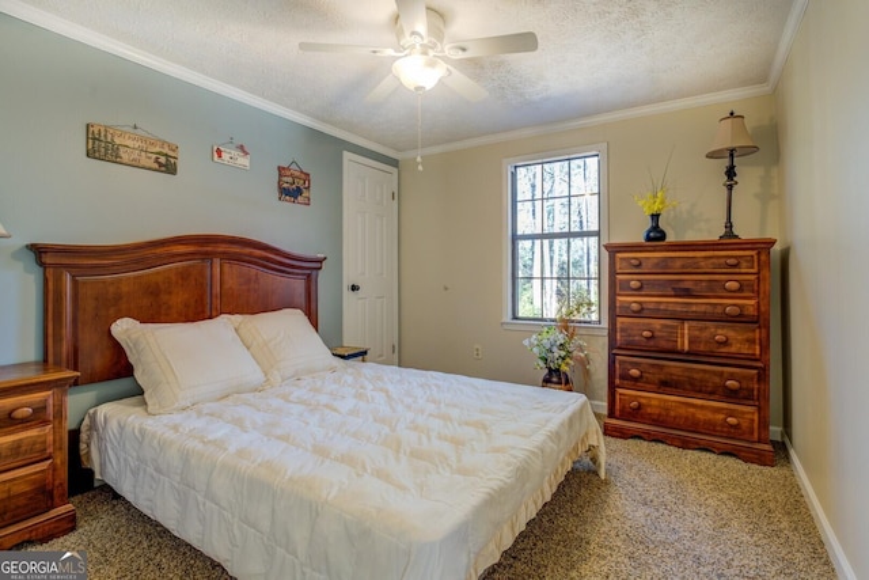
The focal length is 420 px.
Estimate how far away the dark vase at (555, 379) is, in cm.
335.5
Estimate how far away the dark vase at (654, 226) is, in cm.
301.2
